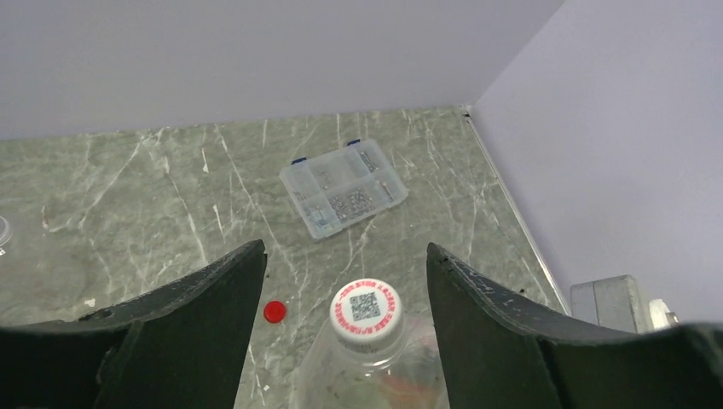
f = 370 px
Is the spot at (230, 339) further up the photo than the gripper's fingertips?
no
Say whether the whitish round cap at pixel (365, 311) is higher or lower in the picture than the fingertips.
lower
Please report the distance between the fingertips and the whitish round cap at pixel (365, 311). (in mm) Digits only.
25
